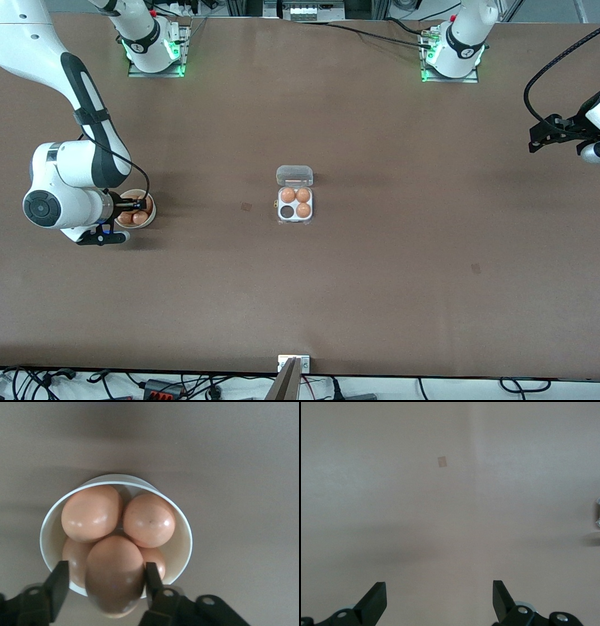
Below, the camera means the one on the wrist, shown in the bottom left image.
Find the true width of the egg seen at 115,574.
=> roughly 1.5 in
